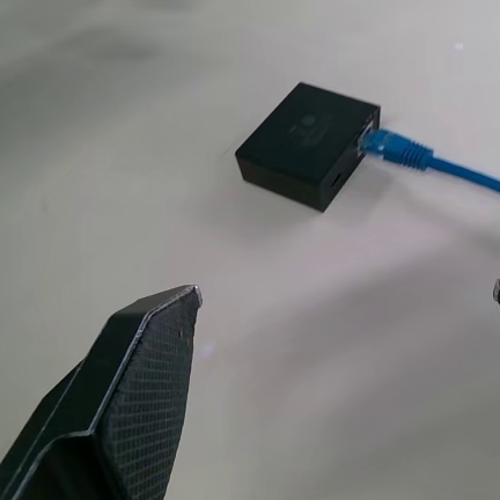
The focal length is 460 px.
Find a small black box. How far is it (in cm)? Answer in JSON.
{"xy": [300, 155], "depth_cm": 19.7}
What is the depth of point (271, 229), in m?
0.196
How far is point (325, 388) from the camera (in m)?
0.147
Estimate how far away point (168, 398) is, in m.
0.079
